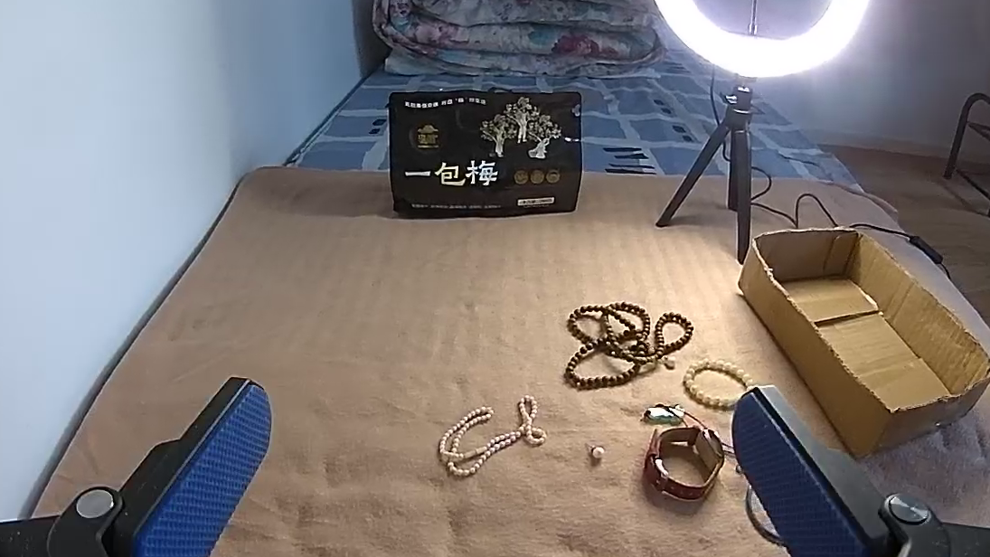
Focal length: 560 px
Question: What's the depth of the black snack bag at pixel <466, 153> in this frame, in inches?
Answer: Measured from the camera, the black snack bag at pixel <466, 153> is 26.3 inches away.

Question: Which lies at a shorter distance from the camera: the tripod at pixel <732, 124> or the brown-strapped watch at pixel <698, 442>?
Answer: The tripod at pixel <732, 124> and the brown-strapped watch at pixel <698, 442> differ in depth, and the closer of them is the brown-strapped watch.

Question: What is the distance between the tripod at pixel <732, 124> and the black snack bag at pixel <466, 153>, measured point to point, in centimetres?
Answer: Taking depth into account, the tripod at pixel <732, 124> and the black snack bag at pixel <466, 153> are 32.0 centimetres apart.

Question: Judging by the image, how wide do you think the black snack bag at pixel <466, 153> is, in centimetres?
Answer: The real-world width of the black snack bag at pixel <466, 153> is close to 15.2 centimetres.

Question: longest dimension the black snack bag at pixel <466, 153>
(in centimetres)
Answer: From one end to the other, the black snack bag at pixel <466, 153> is roughly 23.3 centimetres.

